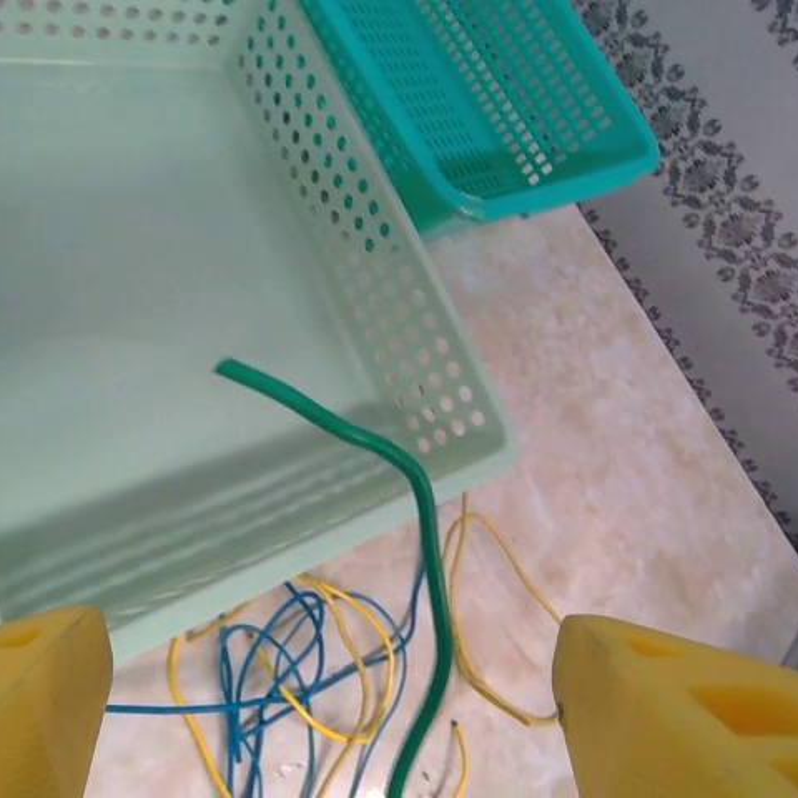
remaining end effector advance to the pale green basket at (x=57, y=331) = 23.9 centimeters
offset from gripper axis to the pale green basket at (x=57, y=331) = Left 13.8 centimeters; down 3.8 centimeters
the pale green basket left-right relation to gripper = Left
